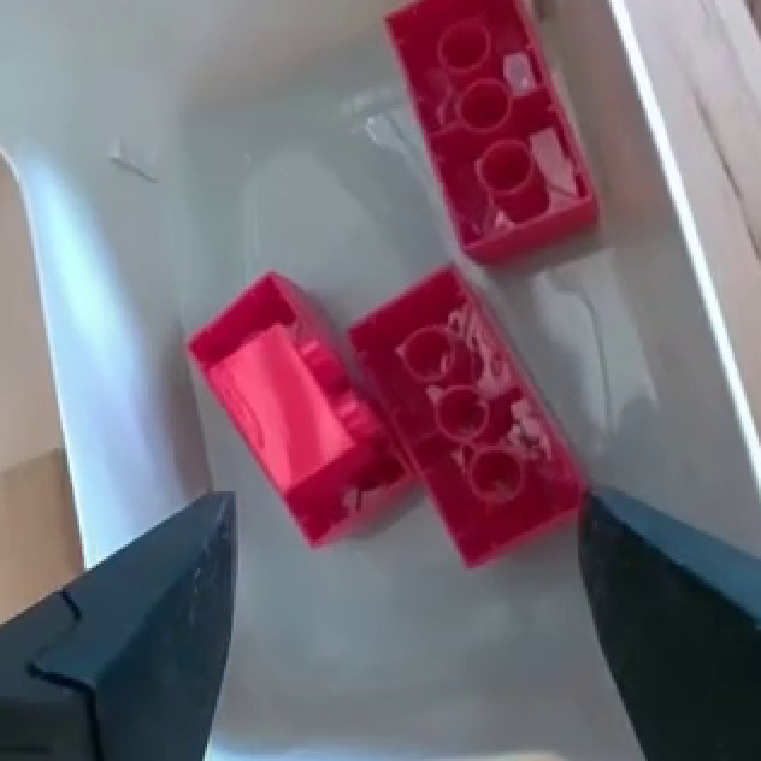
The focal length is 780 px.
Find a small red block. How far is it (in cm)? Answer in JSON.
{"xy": [314, 432], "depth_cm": 17.6}
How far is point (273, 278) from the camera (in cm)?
19.6
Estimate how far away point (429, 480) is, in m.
0.18
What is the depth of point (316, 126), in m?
0.22
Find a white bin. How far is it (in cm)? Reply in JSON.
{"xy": [186, 99], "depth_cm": 23.0}
